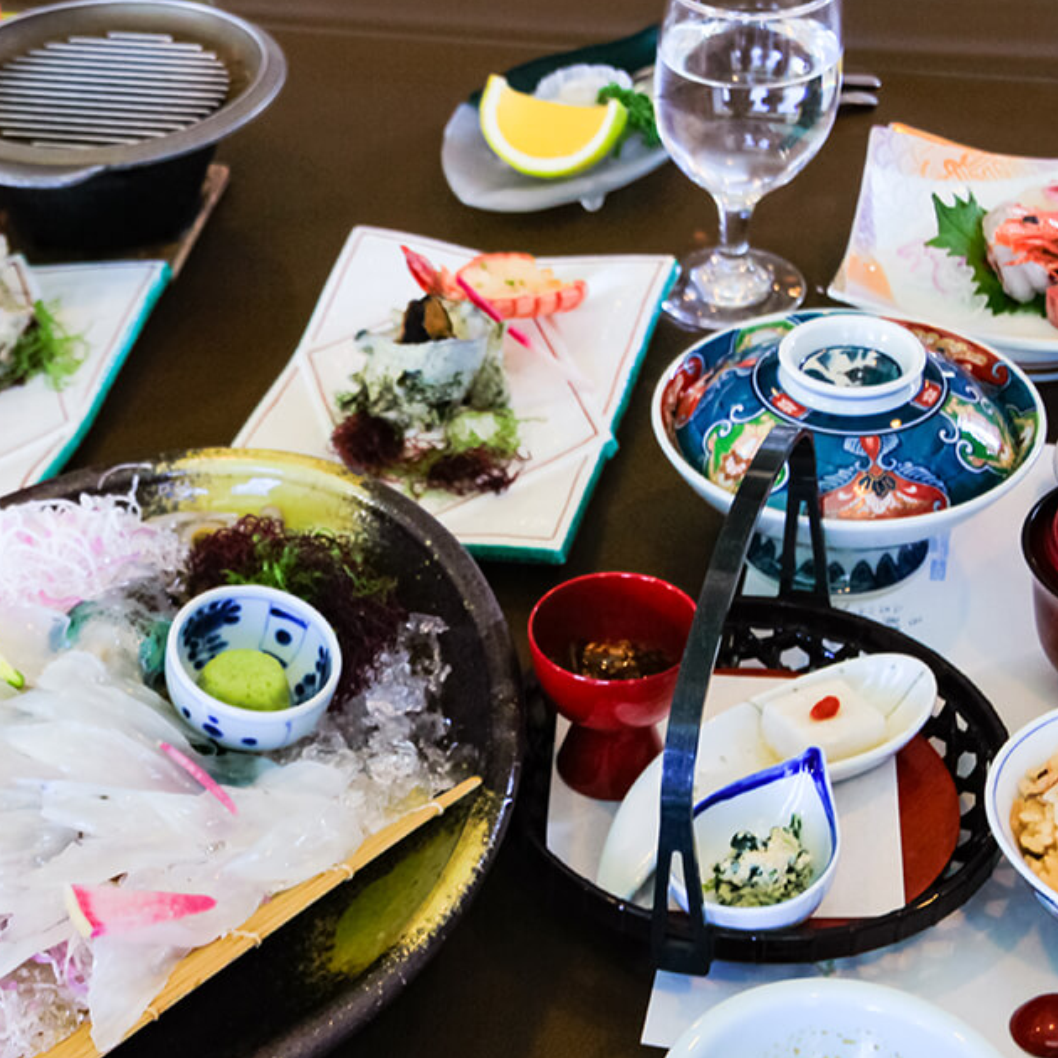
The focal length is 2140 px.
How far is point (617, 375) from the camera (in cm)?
97.4
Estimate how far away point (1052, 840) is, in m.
0.701
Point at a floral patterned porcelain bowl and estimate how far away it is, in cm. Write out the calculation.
Pixel: (857, 429)
Edges: (652, 403), (1038, 457)
Span in pixels = √((1038 − 652)² + (457 − 403)²) = 390 px
Real span ≈ 14.9 cm
Distance = focal length × real span ÷ span in pixels = 2140 × 14.9 ÷ 390 = 81.8 cm
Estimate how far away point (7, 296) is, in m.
1.031
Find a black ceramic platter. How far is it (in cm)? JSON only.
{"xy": [353, 916], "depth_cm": 72.6}
